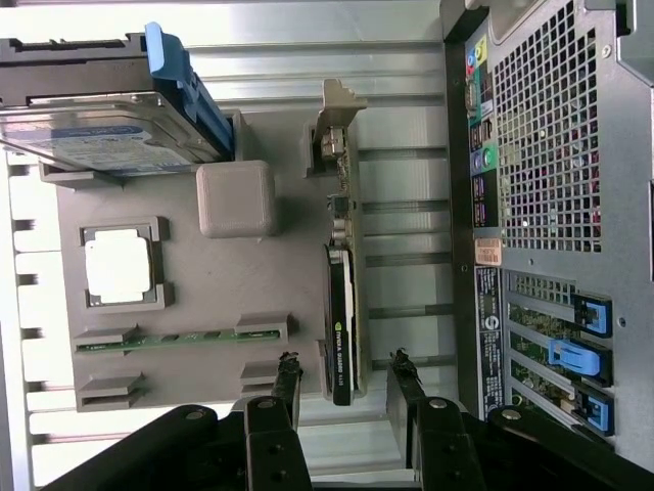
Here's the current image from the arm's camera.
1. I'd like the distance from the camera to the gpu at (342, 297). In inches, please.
It's 8.8 inches away.
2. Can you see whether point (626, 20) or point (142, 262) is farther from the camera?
Farther: point (142, 262)
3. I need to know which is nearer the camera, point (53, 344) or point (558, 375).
That's point (558, 375).
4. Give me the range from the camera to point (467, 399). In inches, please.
Somewhere near 11.7 inches.
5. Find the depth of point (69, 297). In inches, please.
11.3 inches or so.
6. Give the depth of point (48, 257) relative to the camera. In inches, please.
Looks like 11.6 inches.
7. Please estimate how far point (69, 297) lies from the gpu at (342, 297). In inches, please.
Around 8.0 inches, point to point.
